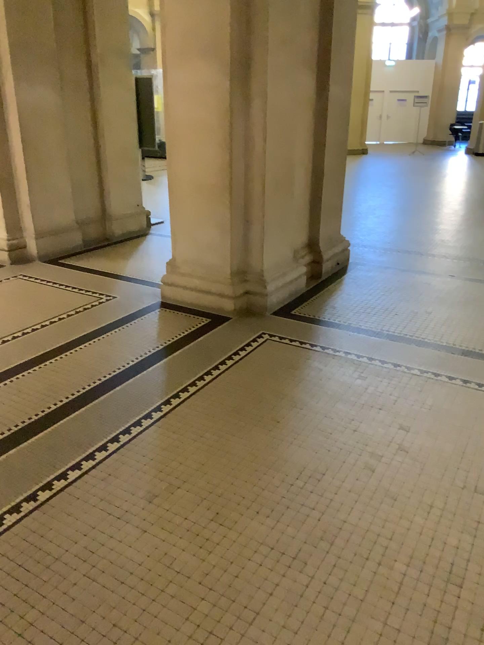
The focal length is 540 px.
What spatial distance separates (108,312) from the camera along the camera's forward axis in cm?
409

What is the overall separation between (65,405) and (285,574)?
153 cm

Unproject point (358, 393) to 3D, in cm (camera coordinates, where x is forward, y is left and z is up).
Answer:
(298, -65, -43)

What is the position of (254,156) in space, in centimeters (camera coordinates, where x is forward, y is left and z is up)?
(388, -10, 115)

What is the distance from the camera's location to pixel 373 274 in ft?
16.2

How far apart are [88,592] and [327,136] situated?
3.88 meters

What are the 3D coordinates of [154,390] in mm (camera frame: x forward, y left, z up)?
(2998, 488, -421)

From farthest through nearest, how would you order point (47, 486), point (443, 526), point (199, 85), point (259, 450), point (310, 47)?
1. point (310, 47)
2. point (199, 85)
3. point (259, 450)
4. point (47, 486)
5. point (443, 526)

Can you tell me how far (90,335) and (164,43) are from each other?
2124mm

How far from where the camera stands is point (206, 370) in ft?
10.6

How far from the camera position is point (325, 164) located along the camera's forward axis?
452cm

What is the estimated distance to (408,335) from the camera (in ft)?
12.2

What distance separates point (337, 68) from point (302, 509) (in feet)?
12.5

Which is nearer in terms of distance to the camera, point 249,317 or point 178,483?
point 178,483

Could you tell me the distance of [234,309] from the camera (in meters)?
4.09

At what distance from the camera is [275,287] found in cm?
429

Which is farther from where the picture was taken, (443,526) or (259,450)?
(259,450)

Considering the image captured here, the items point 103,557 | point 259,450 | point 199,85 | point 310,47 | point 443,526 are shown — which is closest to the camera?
point 103,557

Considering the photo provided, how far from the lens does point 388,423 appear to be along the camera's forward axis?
2.69 meters

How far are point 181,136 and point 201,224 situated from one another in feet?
2.14

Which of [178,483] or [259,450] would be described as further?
[259,450]

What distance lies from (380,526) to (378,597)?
12.9 inches

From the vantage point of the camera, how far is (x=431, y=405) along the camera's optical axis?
2.85 m
